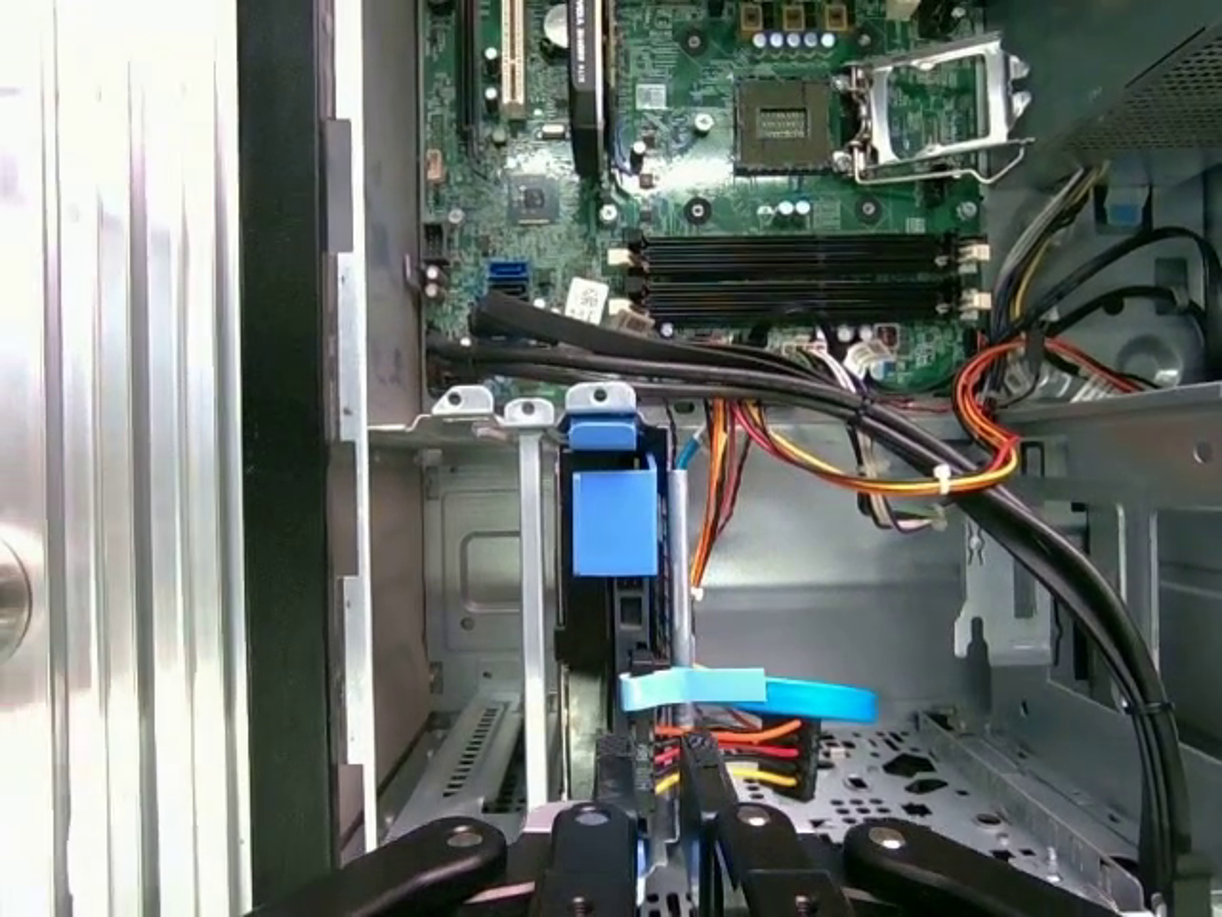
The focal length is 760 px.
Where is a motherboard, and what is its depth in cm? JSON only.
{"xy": [634, 161], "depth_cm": 32.6}
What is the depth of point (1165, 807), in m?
0.203
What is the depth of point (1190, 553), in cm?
27.2
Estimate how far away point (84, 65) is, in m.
0.346
